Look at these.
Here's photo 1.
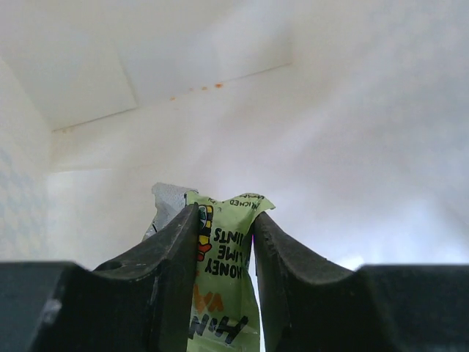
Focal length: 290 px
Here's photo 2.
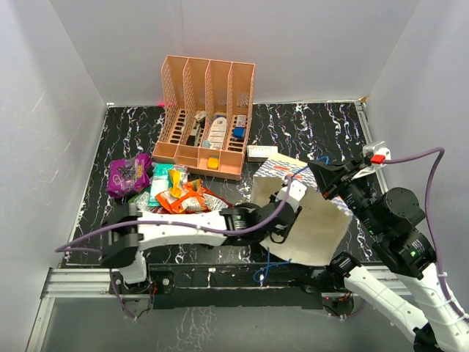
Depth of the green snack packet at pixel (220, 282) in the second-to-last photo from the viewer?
roughly 0.125m
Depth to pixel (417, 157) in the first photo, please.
roughly 0.321m
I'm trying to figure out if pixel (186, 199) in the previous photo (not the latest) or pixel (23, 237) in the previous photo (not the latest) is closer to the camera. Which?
pixel (186, 199) in the previous photo (not the latest)
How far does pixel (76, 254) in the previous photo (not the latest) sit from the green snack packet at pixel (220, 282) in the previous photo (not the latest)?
roughly 0.211m
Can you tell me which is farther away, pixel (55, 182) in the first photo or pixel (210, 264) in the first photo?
pixel (55, 182) in the first photo
